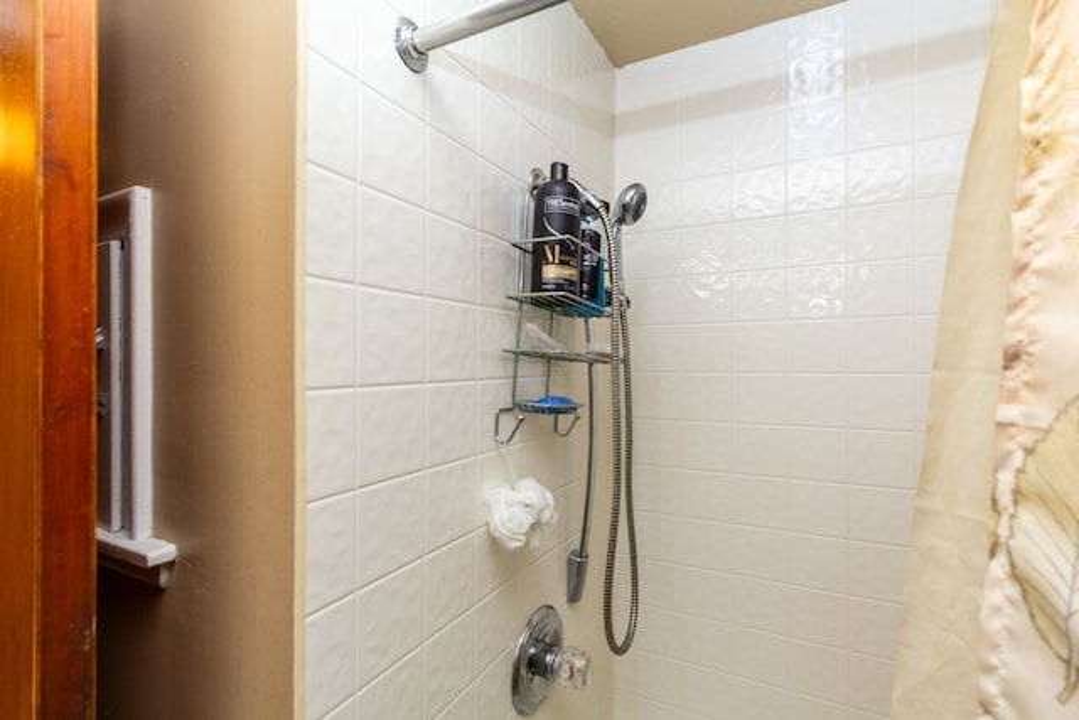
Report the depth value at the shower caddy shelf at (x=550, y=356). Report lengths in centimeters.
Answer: The shower caddy shelf at (x=550, y=356) sits about 106.6 centimeters away.
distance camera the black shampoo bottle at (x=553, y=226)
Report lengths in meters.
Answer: About 0.984 meters.
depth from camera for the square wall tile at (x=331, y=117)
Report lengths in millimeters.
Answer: 716 millimeters from the camera.
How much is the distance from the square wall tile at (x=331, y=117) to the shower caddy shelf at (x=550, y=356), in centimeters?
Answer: 52.4 centimeters
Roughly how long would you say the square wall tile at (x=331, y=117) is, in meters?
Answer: That's around 0.145 meters.
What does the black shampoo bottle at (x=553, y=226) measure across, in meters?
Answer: Probably around 0.075 meters.
